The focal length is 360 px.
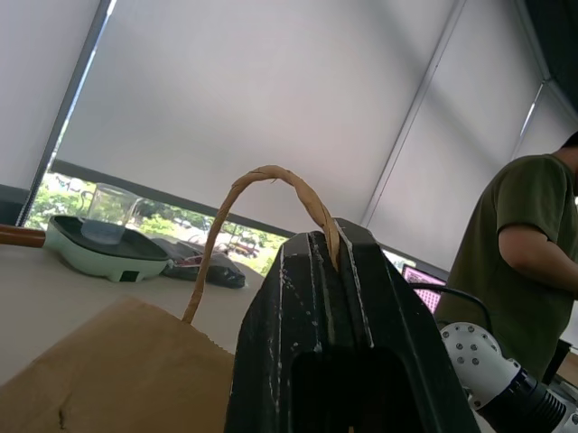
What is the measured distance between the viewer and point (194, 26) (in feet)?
2.900

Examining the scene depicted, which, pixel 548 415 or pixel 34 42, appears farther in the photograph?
pixel 34 42

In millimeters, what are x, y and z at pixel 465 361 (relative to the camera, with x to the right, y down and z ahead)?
(154, 129, 310)

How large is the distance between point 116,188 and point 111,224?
0.214ft

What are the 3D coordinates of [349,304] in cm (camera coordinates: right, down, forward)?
(1.0, 1.6, 6.4)

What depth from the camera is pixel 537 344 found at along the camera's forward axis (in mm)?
896

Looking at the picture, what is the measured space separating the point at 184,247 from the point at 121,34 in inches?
19.96

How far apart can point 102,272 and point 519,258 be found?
0.903m

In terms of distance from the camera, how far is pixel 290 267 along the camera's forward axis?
7.0 centimetres

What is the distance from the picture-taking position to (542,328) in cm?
89.5

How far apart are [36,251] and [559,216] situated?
3.687ft

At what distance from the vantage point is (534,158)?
0.919 meters

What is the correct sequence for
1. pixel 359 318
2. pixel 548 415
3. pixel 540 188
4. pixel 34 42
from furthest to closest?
1. pixel 540 188
2. pixel 34 42
3. pixel 548 415
4. pixel 359 318

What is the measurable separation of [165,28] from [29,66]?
308mm

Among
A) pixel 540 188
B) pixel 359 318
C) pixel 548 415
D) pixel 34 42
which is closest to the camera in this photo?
pixel 359 318

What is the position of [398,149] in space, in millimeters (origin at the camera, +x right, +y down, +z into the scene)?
(481, -299, 1590)

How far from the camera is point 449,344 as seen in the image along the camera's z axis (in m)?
0.323

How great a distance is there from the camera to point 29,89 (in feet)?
2.282

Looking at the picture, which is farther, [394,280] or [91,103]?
[91,103]

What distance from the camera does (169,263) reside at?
64.8cm

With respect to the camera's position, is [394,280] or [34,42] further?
[34,42]

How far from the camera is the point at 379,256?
0.234ft

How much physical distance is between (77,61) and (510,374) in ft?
2.940
